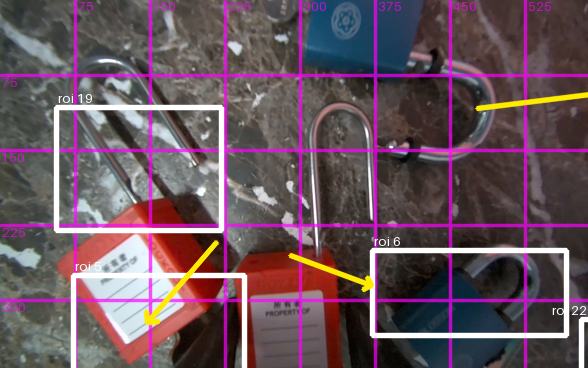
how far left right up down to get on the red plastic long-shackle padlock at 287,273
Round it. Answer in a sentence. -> The sideways and vertical offset from the gripper's axis to the red plastic long-shackle padlock at 287,273 is 0.00 m left and 0.03 m up.
